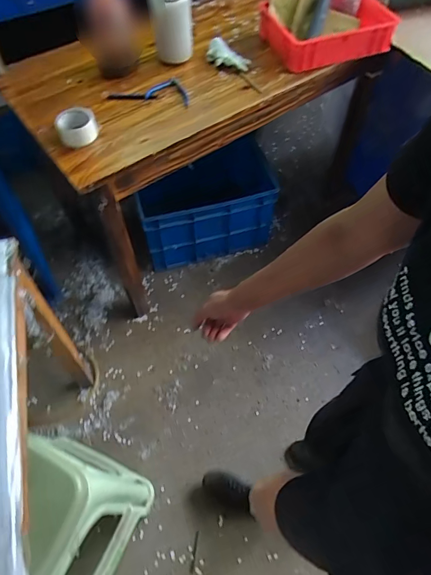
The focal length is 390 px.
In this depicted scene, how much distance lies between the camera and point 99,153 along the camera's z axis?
962 millimetres

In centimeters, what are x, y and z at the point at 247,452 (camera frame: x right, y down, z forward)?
(10.3, 54.0, 127.9)

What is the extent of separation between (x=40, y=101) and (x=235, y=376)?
1062 mm

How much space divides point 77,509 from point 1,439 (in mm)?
362

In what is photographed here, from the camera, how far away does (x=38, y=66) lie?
114.3 cm

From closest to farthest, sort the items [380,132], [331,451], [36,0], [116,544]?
[331,451] → [116,544] → [36,0] → [380,132]

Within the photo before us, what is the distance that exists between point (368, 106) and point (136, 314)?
116.5 cm

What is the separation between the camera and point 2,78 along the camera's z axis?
111.7 cm

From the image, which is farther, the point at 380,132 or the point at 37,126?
the point at 380,132

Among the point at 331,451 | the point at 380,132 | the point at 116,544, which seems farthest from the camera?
the point at 380,132

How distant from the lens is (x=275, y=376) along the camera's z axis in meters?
1.443

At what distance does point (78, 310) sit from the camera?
5.154ft

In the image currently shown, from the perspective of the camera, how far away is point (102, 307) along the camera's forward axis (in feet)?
5.152

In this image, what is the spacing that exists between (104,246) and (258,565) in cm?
147.7

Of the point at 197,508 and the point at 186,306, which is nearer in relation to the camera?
the point at 197,508

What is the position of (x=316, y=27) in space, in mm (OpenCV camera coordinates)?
(301, -771, 1160)

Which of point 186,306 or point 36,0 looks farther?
point 186,306

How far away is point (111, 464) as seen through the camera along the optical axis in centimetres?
117.0

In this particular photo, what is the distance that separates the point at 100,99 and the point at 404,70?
40.18 inches

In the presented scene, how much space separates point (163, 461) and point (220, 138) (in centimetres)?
102.0

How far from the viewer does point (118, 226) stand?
1.121 metres

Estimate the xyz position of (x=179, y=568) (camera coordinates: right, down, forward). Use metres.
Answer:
(-0.105, 0.812, 1.128)

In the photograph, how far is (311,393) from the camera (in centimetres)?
139.2
